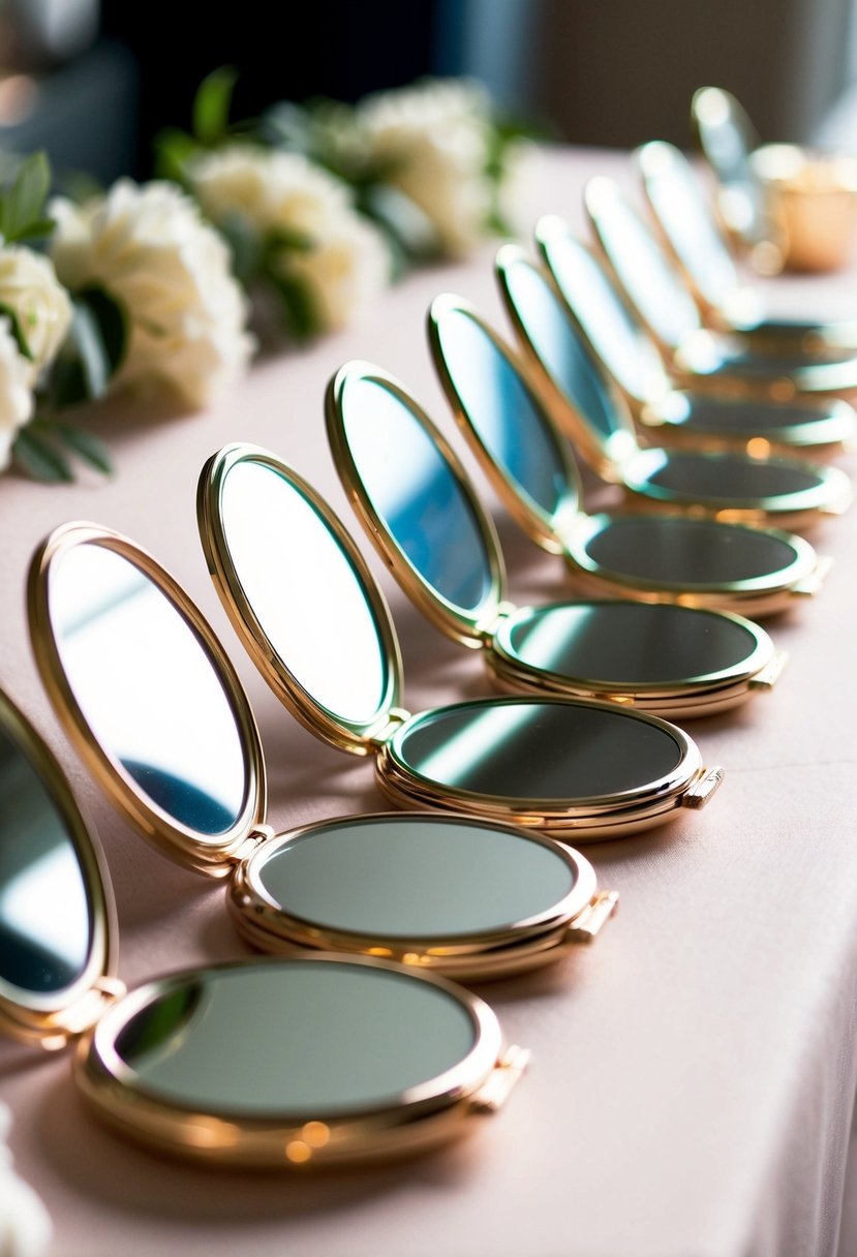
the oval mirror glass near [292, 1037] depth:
37.9 centimeters
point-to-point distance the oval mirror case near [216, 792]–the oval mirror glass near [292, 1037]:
6.9 centimeters
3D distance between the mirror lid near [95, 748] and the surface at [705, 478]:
26.6 centimeters
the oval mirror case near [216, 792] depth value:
43.7 centimeters
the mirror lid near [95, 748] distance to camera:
40.9 centimeters
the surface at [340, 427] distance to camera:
51.1 centimeters
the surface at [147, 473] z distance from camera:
58.6 centimeters
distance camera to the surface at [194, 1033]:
38.0 centimeters
